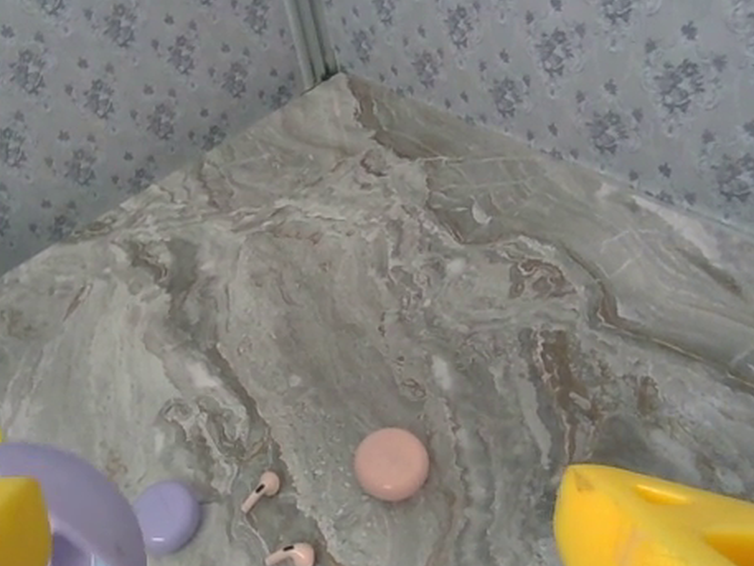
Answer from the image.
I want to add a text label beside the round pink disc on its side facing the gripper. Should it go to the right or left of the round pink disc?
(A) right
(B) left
B
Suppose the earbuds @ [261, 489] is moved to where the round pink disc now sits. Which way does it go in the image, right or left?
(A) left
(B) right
B
